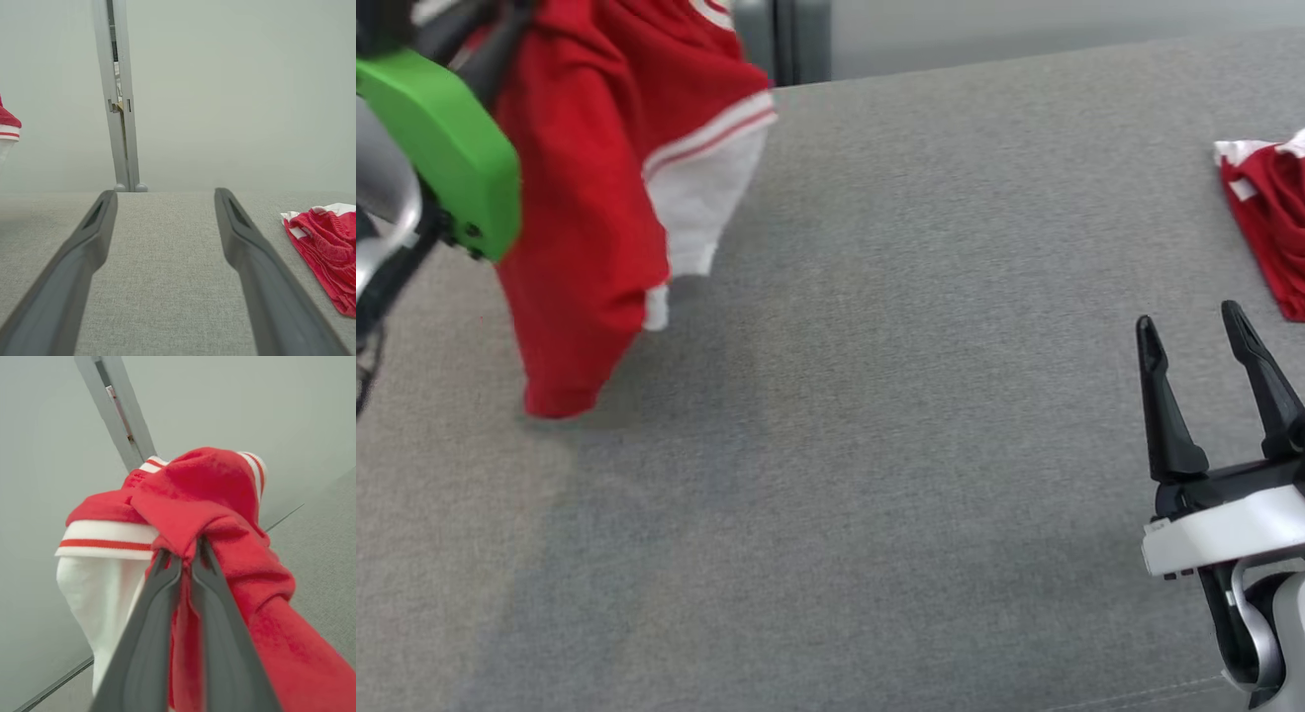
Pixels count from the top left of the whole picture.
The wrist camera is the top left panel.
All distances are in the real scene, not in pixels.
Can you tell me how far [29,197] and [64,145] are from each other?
12.40 inches

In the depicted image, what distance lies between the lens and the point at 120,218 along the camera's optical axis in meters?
0.372

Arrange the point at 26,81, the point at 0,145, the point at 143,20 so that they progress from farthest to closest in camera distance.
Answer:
the point at 26,81
the point at 143,20
the point at 0,145

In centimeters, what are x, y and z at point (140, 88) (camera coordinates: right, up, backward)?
(-10.1, 24.3, -65.3)

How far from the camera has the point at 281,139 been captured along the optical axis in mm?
713

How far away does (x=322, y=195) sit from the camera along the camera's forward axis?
479mm

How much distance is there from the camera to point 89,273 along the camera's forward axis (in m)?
0.076

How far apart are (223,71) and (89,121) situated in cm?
39.2

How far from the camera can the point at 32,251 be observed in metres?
0.302

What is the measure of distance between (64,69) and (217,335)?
0.688 meters

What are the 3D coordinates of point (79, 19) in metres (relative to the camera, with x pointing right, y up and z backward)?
(-0.245, 0.398, -0.581)

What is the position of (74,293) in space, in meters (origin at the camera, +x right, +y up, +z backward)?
(-0.028, -0.032, -0.065)

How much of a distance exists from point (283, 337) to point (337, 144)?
79.9 cm

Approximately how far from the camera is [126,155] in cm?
74.0

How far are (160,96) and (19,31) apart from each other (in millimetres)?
408

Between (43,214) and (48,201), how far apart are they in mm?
48

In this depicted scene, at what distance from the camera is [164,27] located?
1.944ft

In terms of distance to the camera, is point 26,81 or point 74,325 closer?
point 74,325

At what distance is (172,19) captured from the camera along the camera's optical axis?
0.586 m

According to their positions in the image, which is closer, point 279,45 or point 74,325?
point 74,325

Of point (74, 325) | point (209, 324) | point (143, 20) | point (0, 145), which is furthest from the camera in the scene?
point (143, 20)

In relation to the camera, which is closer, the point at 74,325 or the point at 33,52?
the point at 74,325

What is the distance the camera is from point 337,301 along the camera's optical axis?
24.9 cm
